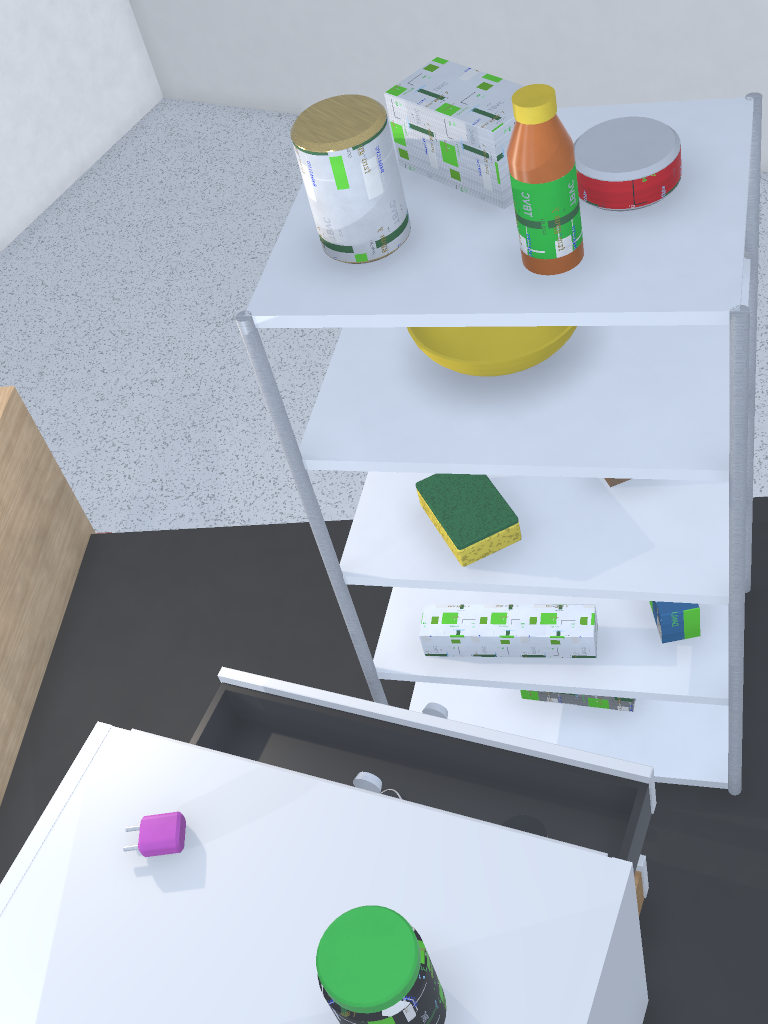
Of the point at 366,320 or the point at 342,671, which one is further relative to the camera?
the point at 342,671

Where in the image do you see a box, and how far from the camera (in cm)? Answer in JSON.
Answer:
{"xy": [509, 630], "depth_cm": 129.7}

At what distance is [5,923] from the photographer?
3.599ft

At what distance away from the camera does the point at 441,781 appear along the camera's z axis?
131.2cm

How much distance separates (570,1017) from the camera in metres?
0.95

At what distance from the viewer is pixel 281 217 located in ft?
12.49

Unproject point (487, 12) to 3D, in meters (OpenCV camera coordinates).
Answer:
(0.290, -1.402, 3.555)

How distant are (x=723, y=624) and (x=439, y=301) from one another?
21.00 inches

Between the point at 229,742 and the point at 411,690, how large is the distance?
247 mm

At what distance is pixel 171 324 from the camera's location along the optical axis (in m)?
3.56

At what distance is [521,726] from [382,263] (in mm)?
651

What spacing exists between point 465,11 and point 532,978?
316.1 centimetres

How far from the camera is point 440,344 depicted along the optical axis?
1.16 meters

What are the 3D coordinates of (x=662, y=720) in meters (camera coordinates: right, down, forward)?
(0.312, 0.234, 1.421)

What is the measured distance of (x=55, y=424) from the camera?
3.36 m

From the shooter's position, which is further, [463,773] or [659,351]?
[463,773]

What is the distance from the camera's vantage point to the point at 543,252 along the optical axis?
93.6cm

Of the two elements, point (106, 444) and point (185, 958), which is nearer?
point (185, 958)
